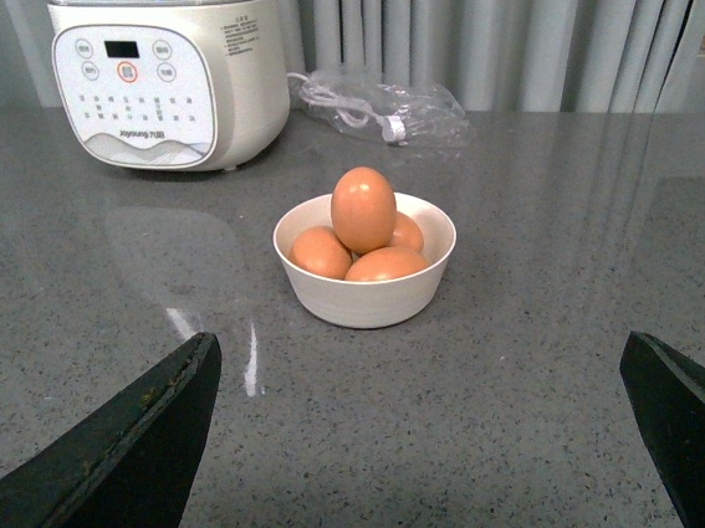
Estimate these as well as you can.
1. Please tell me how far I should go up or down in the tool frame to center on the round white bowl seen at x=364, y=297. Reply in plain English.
The gripper's vertical error to the round white bowl seen at x=364, y=297, expressed in its own frame, is 102 mm down.
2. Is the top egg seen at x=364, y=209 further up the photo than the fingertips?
Yes.
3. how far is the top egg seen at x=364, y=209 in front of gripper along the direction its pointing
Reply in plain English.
Along the gripper's pointing direction, the top egg seen at x=364, y=209 lies ahead of the fingertips by 193 mm.
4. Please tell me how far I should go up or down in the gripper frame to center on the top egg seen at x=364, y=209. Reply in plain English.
In the gripper's frame, the vertical correction needed to align with the top egg seen at x=364, y=209 is 67 mm down.
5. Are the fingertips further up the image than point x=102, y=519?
Yes.
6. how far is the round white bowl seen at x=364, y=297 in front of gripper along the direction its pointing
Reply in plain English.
Along the gripper's pointing direction, the round white bowl seen at x=364, y=297 lies ahead of the fingertips by 151 mm.
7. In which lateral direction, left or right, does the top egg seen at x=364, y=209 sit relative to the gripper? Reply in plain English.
Relative to my fingers, the top egg seen at x=364, y=209 is on my left.
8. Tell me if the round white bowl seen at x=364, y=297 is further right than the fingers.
No
